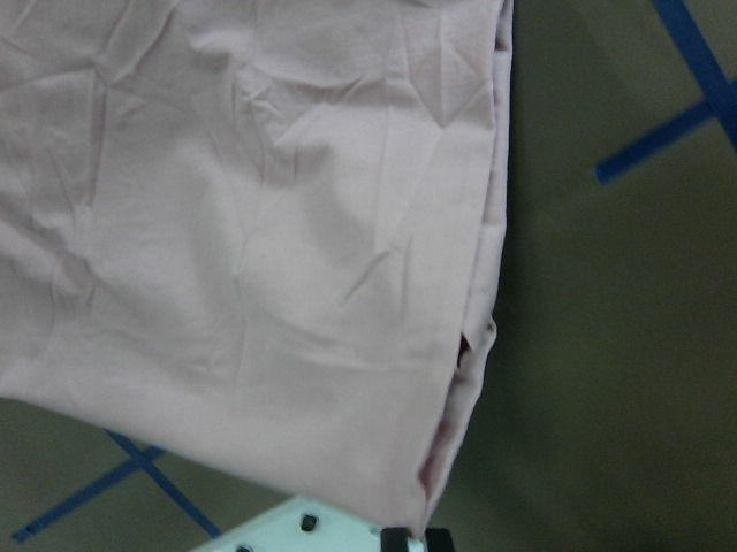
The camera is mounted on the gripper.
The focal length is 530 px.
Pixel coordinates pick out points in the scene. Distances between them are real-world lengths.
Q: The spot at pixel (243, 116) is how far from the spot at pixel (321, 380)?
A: 13.6cm
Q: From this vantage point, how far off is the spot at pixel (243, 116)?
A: 26.4cm
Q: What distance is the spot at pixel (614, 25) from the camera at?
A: 22.5cm
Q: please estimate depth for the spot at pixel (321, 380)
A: 26.1cm
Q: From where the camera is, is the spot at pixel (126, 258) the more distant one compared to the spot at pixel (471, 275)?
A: yes
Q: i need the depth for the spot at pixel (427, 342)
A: 24.1cm
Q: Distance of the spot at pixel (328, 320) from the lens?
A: 26.2cm
